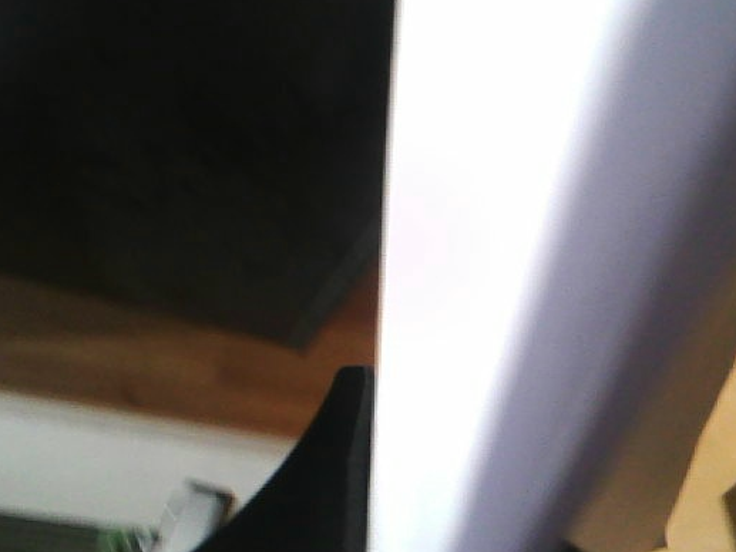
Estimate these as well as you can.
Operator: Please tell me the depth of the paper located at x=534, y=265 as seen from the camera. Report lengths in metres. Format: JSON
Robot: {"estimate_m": 0.047}
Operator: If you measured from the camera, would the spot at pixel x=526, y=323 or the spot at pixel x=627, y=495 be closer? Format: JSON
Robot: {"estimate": "spot at pixel x=526, y=323"}
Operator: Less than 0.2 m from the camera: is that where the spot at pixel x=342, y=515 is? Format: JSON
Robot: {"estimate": true}
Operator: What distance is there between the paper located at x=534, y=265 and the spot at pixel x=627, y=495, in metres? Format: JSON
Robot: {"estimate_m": 0.068}
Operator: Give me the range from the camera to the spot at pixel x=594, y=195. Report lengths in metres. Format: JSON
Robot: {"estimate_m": 0.043}
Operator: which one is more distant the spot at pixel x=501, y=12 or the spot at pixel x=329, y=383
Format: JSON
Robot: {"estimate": "spot at pixel x=329, y=383"}
